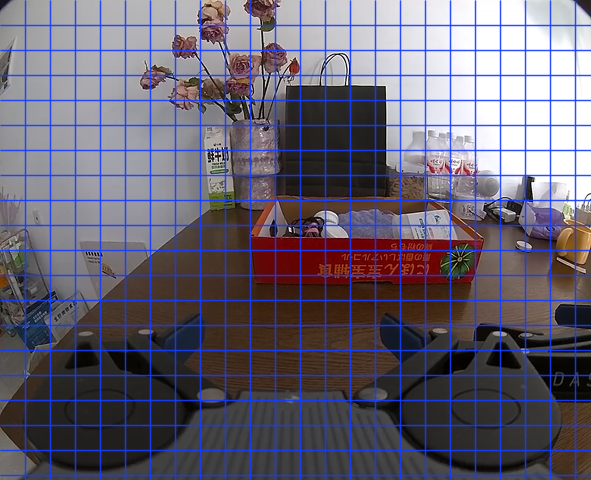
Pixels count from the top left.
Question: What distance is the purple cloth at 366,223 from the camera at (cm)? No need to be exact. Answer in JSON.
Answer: {"value_cm": 44}

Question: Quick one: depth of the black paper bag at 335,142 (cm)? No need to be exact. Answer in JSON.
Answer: {"value_cm": 65}

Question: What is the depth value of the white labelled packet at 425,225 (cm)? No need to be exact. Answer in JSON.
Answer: {"value_cm": 35}

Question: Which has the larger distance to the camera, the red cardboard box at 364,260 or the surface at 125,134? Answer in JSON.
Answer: {"value": "surface at 125,134"}

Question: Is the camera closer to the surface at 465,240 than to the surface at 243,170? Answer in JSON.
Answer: {"value": true}

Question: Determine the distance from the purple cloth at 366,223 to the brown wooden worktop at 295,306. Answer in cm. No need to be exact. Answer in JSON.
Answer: {"value_cm": 19}

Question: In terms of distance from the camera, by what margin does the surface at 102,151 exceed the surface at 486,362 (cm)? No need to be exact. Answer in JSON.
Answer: {"value_cm": 77}

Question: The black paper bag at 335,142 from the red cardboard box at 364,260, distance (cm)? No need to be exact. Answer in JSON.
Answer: {"value_cm": 41}

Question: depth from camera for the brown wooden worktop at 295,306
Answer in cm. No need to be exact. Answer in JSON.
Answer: {"value_cm": 33}

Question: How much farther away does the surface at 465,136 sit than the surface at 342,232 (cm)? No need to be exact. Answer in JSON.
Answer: {"value_cm": 24}

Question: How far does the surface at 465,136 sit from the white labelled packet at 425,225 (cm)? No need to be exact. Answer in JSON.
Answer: {"value_cm": 54}

